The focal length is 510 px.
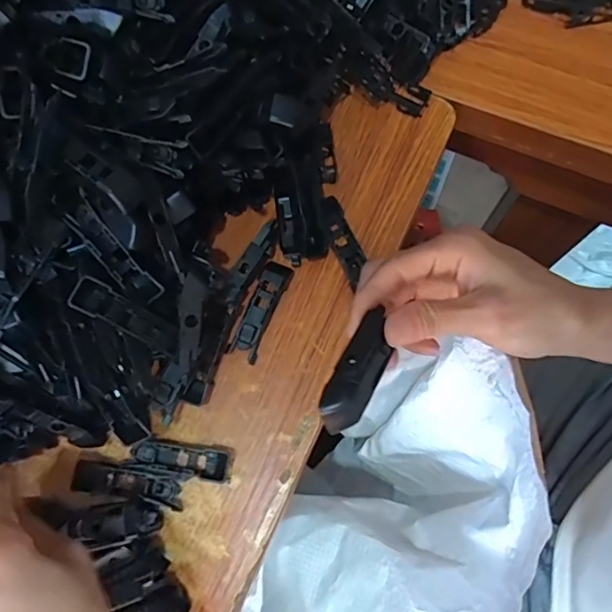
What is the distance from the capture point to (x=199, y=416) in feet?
1.060

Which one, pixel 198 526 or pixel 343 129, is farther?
pixel 343 129

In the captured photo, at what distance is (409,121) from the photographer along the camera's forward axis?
0.373m

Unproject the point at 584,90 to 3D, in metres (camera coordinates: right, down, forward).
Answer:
(0.208, -0.161, 0.379)

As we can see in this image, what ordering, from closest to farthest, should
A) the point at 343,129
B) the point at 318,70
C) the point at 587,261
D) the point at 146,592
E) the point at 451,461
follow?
the point at 146,592 < the point at 318,70 < the point at 343,129 < the point at 451,461 < the point at 587,261

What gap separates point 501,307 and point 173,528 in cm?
22.5

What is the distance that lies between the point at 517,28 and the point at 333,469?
1.746 feet

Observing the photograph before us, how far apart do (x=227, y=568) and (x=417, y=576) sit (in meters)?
0.156

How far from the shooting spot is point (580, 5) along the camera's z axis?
1.263 ft

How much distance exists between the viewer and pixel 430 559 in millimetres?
401

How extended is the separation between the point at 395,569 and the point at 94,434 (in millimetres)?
243

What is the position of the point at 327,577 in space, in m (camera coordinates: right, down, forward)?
(0.017, 0.218, 0.408)

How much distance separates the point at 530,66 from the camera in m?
0.385

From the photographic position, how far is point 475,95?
14.94 inches

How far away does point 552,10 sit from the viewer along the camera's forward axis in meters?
0.397

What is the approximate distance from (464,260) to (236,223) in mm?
170

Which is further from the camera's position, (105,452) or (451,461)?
(451,461)

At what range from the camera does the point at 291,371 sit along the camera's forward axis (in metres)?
0.327

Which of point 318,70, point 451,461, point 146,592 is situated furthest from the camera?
point 451,461

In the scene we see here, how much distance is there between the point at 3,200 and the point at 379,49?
27.3 cm

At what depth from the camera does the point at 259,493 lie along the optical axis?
0.309m

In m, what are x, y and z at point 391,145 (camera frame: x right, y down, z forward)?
(0.062, -0.116, 0.369)

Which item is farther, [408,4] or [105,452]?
[408,4]
